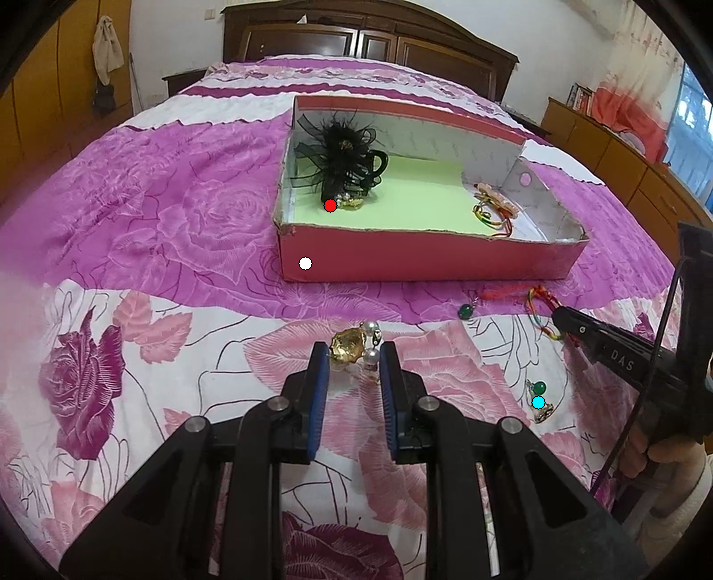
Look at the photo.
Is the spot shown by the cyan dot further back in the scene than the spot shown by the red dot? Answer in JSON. {"estimate": false}
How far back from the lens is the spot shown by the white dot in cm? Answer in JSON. {"estimate_cm": 16.1}
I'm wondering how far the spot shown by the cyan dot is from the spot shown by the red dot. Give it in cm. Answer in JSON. {"estimate_cm": 22.4}
